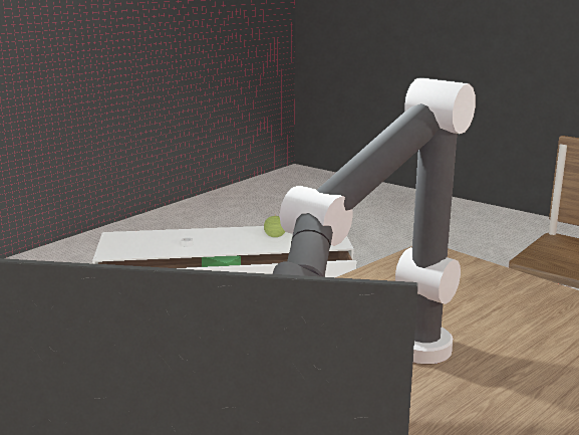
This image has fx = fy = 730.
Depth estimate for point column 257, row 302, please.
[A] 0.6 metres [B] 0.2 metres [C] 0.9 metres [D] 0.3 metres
A
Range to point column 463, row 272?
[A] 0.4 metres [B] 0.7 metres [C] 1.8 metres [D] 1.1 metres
C
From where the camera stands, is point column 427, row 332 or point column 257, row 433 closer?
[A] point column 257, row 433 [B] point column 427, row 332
A
